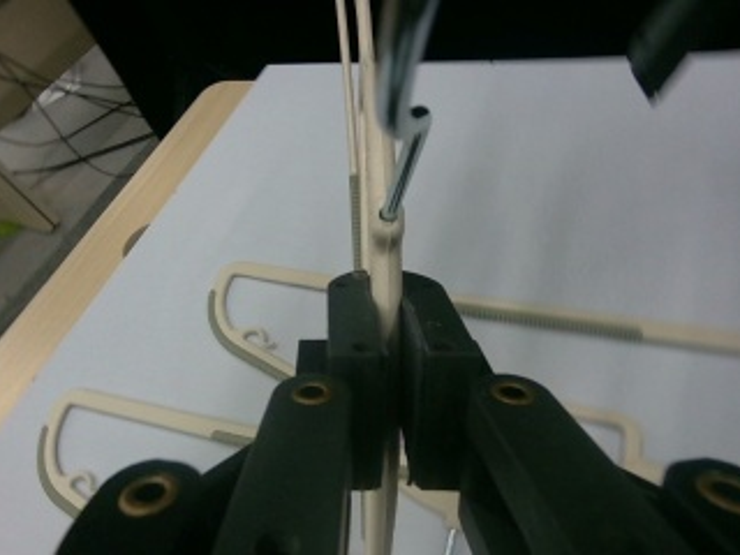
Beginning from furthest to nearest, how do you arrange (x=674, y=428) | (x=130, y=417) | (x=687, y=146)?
(x=687, y=146) → (x=130, y=417) → (x=674, y=428)

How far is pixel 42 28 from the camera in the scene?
1.43 m

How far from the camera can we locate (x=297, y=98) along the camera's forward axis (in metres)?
0.51

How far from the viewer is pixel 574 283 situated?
1.036ft

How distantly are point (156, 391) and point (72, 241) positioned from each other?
142.3 centimetres

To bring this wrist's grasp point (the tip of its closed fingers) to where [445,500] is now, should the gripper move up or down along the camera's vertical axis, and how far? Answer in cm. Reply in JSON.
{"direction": "down", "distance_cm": 10.6}

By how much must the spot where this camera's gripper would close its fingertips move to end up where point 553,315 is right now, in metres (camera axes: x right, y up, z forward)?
(0.105, -0.015, 0.188)

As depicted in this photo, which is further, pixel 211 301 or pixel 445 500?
pixel 211 301

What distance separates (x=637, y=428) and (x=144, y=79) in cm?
140.9

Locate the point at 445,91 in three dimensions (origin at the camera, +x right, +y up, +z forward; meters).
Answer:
(0.067, 0.168, 0.456)

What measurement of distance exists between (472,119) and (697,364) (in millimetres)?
250

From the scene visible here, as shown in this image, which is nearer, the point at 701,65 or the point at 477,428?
the point at 477,428

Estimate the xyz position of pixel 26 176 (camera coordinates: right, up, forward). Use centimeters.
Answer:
(-128.8, 37.7, 179.5)

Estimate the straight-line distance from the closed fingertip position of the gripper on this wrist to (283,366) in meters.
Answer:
0.22

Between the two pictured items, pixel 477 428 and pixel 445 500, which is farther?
pixel 445 500

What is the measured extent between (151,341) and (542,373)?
270 mm

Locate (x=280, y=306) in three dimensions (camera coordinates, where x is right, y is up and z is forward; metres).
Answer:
(-0.064, -0.021, 0.356)

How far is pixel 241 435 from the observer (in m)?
0.30

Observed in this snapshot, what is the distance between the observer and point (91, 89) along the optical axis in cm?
197.5

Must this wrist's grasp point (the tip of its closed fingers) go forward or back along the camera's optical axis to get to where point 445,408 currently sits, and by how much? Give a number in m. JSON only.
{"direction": "back", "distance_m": 0.033}

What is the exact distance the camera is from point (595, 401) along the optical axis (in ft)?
0.90

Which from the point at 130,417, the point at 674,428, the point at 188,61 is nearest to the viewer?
the point at 674,428

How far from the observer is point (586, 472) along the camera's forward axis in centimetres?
5.8

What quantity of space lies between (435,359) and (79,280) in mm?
468

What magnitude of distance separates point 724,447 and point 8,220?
6.583 ft

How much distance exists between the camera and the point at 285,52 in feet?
3.79

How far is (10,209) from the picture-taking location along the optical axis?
5.072 ft
